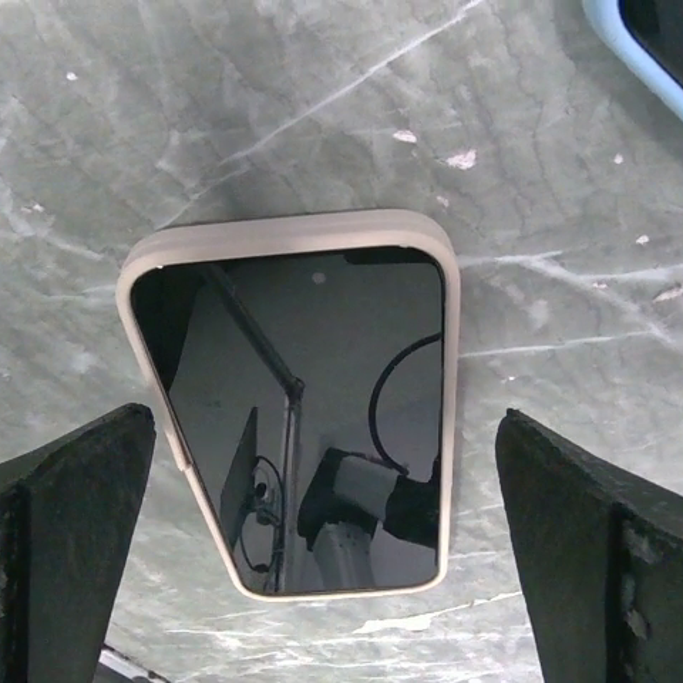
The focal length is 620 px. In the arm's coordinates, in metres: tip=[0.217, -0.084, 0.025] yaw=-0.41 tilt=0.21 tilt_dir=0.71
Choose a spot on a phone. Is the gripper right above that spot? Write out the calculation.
Phone: at (288, 313)
Where the gripper would land: (319, 388)
Gap right in the image ≈ -0.008 m
Gap up in the image ≈ 0.025 m
Image right, in the arm's axes = (cos(yaw), sin(yaw)) = (cos(-0.41), sin(-0.41)) = (0.917, -0.399)
Image up, in the arm's axes = (-sin(yaw), cos(yaw)) = (0.399, 0.917)
Move = gap right × image right + gap up × image up = -0.008 × (0.917, -0.399) + 0.025 × (0.399, 0.917) = (0.003, 0.026) m
New position = tip + move = (0.217, -0.084) + (0.003, 0.026) = (0.220, -0.058) m
Length of the move = √(0.003² + 0.026²) = 0.026 m
Lined up (within 0.02 m)? 0.026 ≥ 0.02, so no
